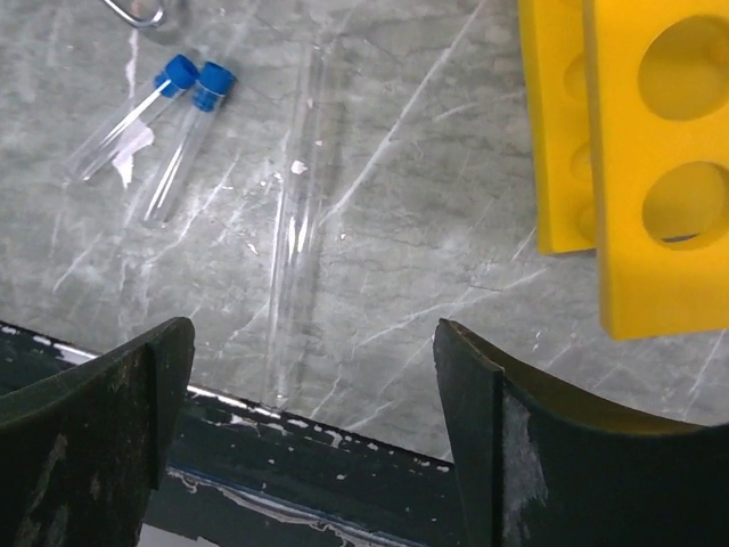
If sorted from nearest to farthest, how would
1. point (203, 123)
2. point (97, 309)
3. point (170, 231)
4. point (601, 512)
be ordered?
point (601, 512) < point (203, 123) < point (170, 231) < point (97, 309)

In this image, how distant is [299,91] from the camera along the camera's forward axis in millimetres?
213

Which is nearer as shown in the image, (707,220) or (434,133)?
(707,220)

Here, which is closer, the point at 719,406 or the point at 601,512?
the point at 601,512

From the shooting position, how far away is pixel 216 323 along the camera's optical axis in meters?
0.259

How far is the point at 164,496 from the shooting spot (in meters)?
0.300

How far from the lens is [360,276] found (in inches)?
9.42

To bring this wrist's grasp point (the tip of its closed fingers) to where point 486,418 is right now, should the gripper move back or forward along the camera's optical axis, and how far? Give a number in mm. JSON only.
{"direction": "back", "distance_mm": 49}

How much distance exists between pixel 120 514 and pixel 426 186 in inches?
6.69

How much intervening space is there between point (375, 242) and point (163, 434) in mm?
136

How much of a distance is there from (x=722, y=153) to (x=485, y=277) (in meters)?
0.119

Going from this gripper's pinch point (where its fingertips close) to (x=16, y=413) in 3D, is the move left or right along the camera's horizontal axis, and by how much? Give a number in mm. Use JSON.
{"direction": "left", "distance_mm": 40}

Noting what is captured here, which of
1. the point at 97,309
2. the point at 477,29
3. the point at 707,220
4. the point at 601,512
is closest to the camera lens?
the point at 601,512

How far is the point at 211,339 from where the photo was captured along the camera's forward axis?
263mm

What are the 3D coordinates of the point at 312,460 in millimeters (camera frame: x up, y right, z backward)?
(-107, -30, -282)

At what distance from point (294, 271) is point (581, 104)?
142mm

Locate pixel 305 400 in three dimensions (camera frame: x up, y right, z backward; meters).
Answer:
(-0.069, -0.032, -0.269)

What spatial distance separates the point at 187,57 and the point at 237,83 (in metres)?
0.024

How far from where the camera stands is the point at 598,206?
132mm

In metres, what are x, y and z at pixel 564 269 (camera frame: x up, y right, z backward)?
(0.002, 0.089, -0.226)

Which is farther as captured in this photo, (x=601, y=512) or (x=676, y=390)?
(x=676, y=390)

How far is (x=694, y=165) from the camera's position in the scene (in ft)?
0.424

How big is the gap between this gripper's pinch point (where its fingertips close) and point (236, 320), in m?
0.120

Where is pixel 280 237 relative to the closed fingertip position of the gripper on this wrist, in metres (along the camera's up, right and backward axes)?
(0.035, -0.025, -0.089)

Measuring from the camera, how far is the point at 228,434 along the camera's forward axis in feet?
0.930

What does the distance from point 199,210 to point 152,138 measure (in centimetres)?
4.0

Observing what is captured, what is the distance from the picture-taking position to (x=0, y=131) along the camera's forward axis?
9.28 inches
